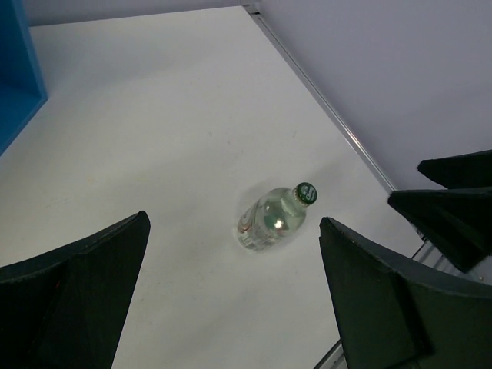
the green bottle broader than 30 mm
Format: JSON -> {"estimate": true}
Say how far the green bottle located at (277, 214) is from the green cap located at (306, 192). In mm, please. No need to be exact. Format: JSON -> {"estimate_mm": 49}
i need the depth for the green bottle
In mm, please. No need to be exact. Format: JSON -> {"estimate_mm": 371}
